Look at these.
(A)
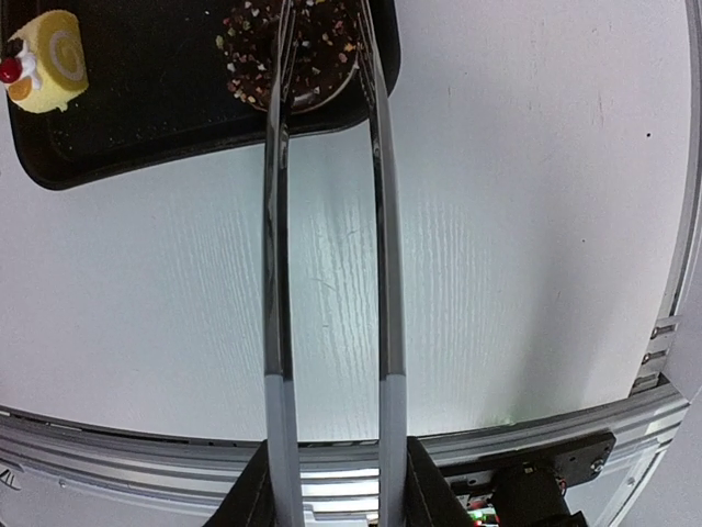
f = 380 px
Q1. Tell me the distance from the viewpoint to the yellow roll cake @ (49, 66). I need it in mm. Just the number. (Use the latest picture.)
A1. 143

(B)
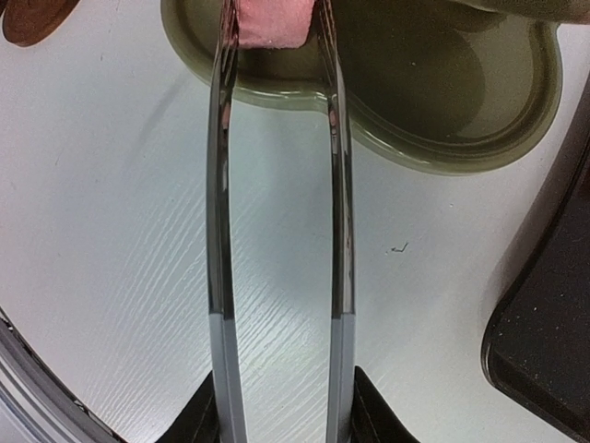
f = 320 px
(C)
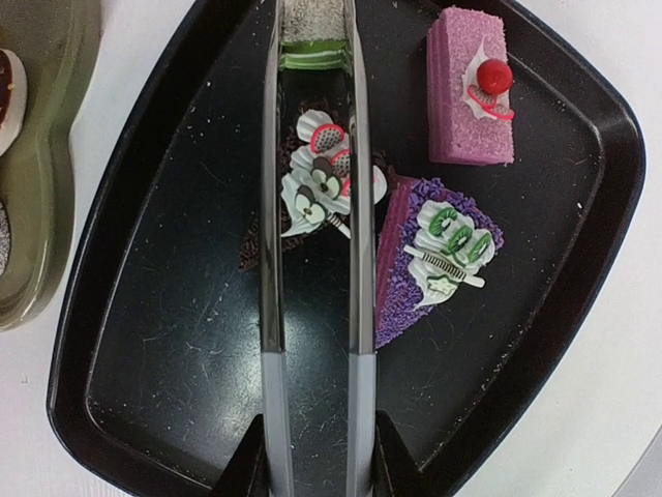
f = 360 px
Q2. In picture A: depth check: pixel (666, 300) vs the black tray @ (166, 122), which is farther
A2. pixel (666, 300)

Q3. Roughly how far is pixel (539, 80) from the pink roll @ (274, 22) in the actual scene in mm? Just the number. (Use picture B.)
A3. 155

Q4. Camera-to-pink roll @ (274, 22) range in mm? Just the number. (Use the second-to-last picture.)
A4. 127

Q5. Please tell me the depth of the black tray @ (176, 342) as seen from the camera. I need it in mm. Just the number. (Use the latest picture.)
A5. 172

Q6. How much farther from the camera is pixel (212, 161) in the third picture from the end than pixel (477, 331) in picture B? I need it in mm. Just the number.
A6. 45

